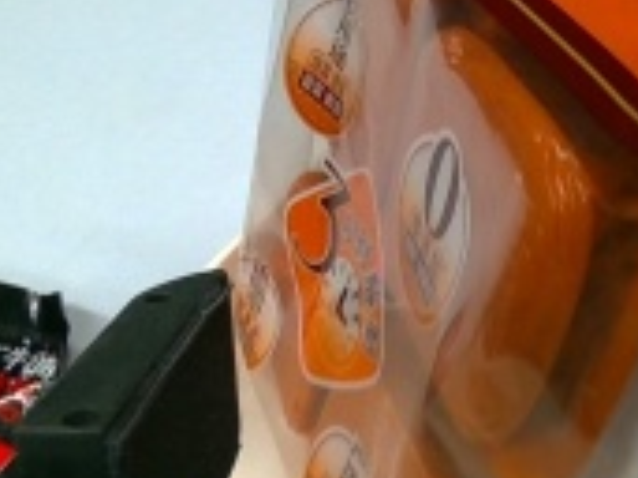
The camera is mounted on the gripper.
Query: Quick one: the point at [542, 147] nearer the lens than the point at [274, 390]?
a: No
b: Yes
Result: b
Query: which one is more distant the point at [248, 446] or the bag at [513, 248]
a: the point at [248, 446]
b: the bag at [513, 248]
Result: a
Query: Now find how far the point at [393, 364] is from the bag at [513, 248].
a: 0.03 m
b: 0.05 m
Result: b
